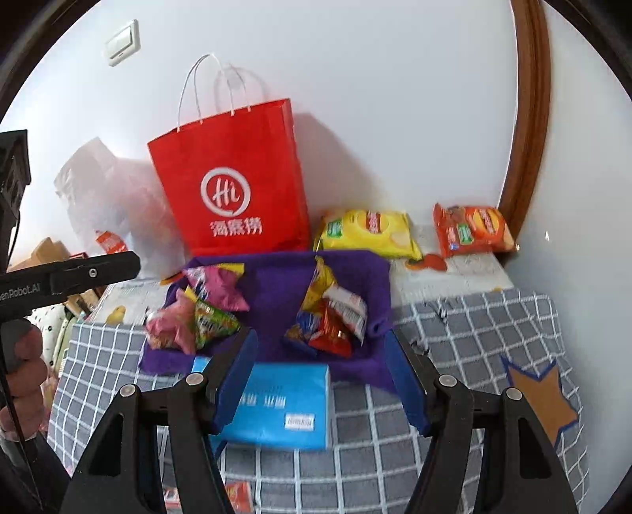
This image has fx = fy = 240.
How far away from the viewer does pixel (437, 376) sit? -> 2.9 inches
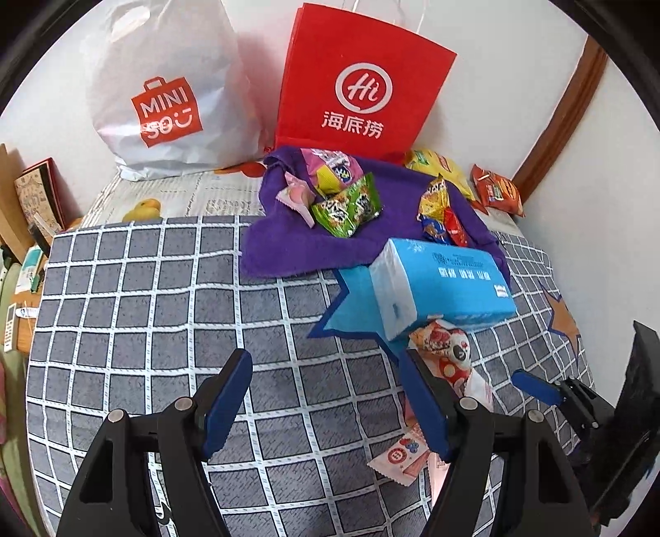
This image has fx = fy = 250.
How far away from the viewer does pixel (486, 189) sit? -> 19.4 inches
